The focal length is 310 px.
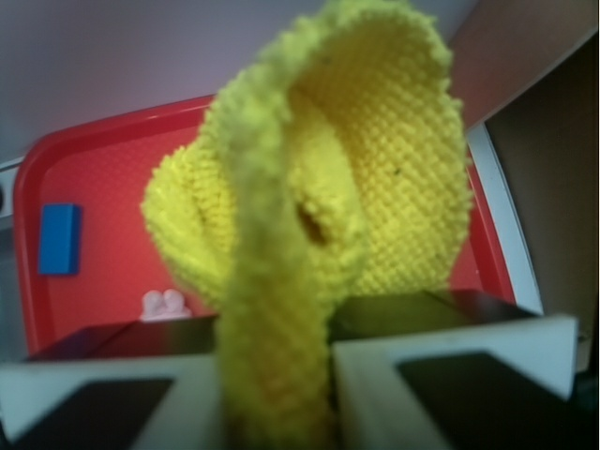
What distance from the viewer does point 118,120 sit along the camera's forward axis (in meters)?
0.26

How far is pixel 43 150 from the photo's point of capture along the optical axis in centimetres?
25.6

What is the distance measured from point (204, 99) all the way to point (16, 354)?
293 mm

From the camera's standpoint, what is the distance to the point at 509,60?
0.728 feet

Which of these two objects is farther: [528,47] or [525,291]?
[525,291]

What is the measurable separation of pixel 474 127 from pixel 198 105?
26.0 centimetres

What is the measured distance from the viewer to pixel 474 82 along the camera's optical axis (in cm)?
26.2

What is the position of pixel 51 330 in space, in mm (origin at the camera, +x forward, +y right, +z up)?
(249, -200, -86)

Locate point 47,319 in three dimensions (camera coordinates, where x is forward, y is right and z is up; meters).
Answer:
(0.249, -0.203, -0.077)

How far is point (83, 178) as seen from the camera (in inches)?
10.45

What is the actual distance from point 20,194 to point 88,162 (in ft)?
0.21

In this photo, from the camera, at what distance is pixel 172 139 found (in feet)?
0.90

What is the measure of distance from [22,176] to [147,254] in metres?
0.13

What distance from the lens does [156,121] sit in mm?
262

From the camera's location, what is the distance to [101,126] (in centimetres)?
25.9

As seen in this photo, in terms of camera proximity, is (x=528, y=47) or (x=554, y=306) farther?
(x=554, y=306)

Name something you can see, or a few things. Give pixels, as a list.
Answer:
- cloth [375,169]
